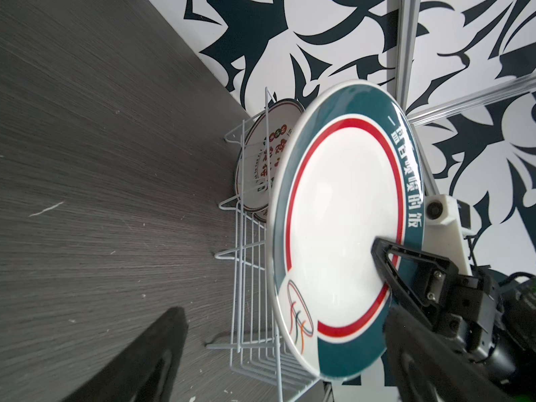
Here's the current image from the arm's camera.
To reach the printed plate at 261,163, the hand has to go left.
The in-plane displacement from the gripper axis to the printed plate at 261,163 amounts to 3.6 cm to the left and 5.9 cm down.
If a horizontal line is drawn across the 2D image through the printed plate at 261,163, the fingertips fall below it.
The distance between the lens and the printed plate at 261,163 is 43.0 cm.
